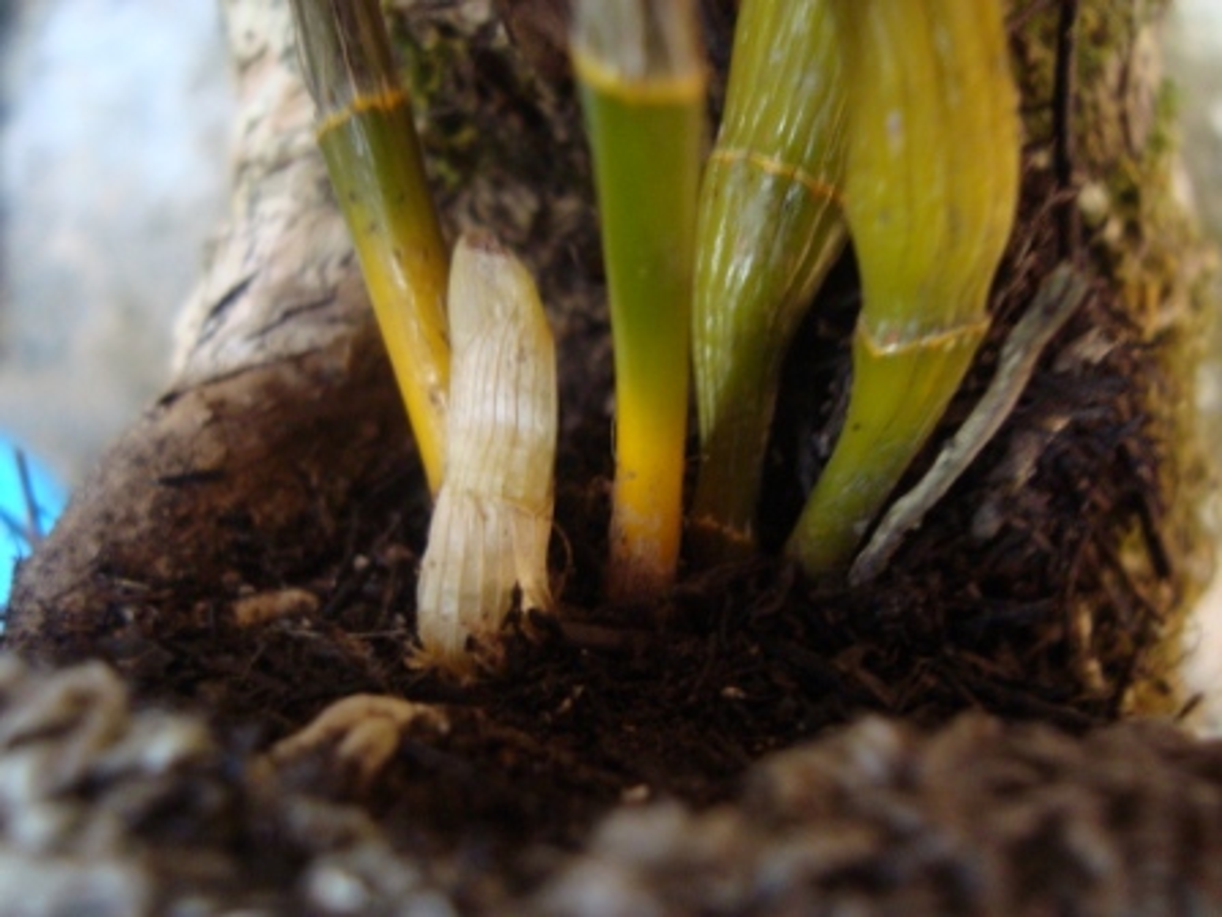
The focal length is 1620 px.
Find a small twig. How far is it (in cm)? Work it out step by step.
Pixel: (980, 418)
Edges: (857, 585), (1081, 274)
Apparent span = √((1081 - 857)² + (585 - 274)²) = 383 px
Actual span ≈ 3.1 cm
Depth = focal length · actual span / apparent span = 1620 · 3.1 / 383 = 13.1 cm
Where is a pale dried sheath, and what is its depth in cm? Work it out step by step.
Pixel: (489, 459)
Edges: (467, 672), (505, 252)
Apparent span = √((505 - 467)² + (672 - 252)²) = 422 px
Actual span ≈ 3.7 cm
Depth = focal length · actual span / apparent span = 1620 · 3.7 / 422 = 14.2 cm
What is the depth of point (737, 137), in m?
0.14
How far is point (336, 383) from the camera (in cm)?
18.3
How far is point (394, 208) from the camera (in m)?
0.15
